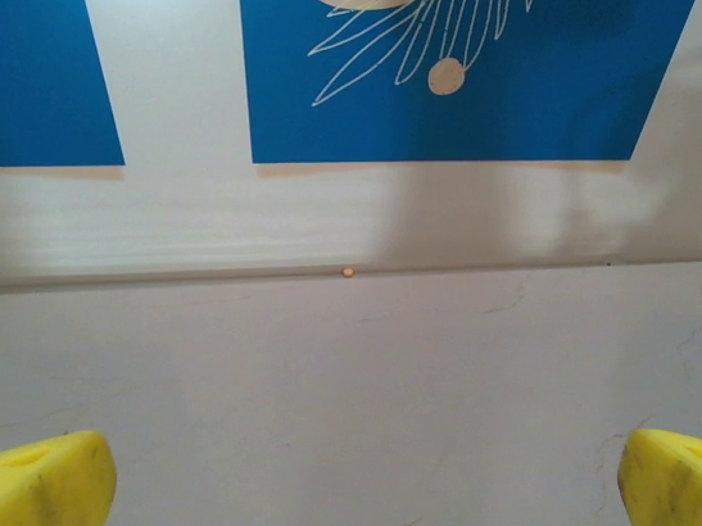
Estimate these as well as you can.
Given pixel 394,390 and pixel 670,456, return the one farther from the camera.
Farther: pixel 394,390
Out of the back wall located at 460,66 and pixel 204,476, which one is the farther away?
The back wall located at 460,66 lies farther out.
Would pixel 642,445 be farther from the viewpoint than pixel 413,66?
no
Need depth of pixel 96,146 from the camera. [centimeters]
Maybe 48.2 cm.
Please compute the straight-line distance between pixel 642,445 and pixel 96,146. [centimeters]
About 51.2 cm, straight-line.
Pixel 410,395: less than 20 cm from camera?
no
